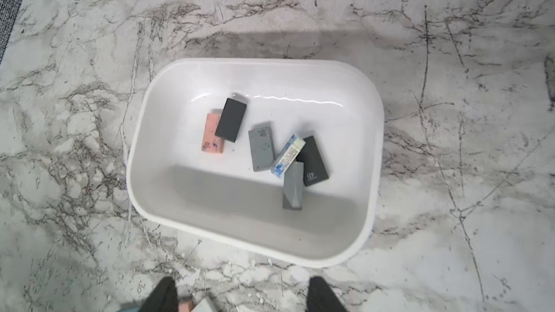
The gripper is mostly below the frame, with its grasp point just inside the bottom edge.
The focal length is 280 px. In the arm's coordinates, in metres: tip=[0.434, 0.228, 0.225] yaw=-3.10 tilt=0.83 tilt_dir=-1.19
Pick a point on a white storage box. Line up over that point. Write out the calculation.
White storage box: at (377, 152)
Going straight down, the gripper lands at: (307, 260)
Offset right in the picture: about 0.059 m
Offset up in the picture: about 0.077 m
Picture right, in the arm's axes = (cos(yaw), sin(yaw)) = (cos(-3.10), sin(-3.10)) = (-0.999, -0.042)
Picture up, in the arm's axes = (-sin(yaw), cos(yaw)) = (0.042, -0.999)
Move = offset right * picture right + offset up * picture up = 0.059 * (-0.999, -0.042) + 0.077 * (0.042, -0.999) = (-0.056, -0.079) m
New position = tip + move = (0.434, 0.228) + (-0.056, -0.079) = (0.378, 0.149) m
Length of the move = sqrt((-0.056)^2 + (-0.079)^2) = 0.097 m
Already lined up (within 0.02 m)? 0.097 >= 0.02, so no
